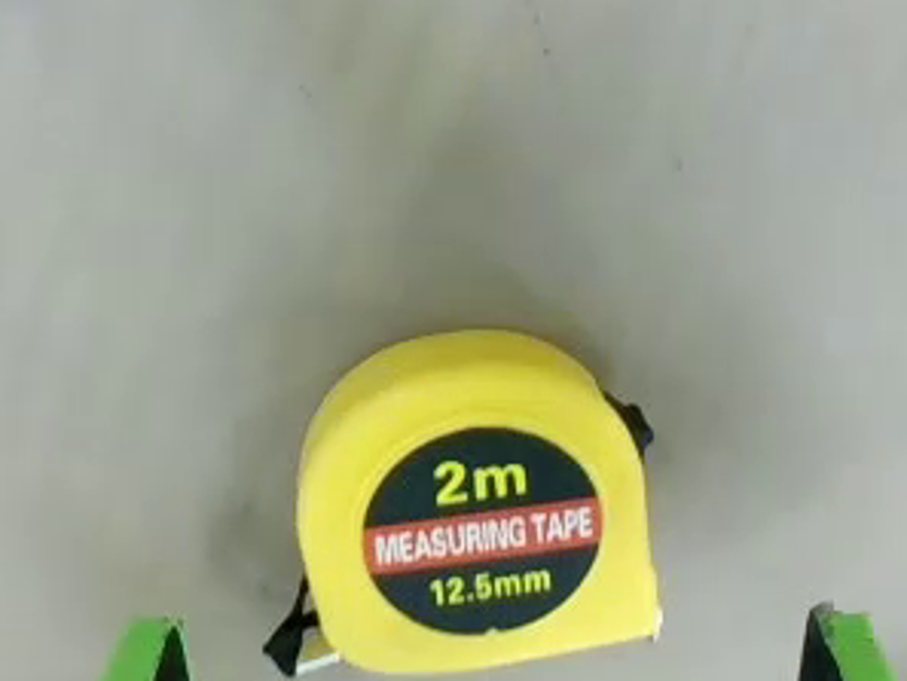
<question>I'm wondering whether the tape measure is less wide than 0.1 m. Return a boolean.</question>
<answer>True</answer>
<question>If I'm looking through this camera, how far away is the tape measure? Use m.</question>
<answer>Approx. 0.174 m</answer>
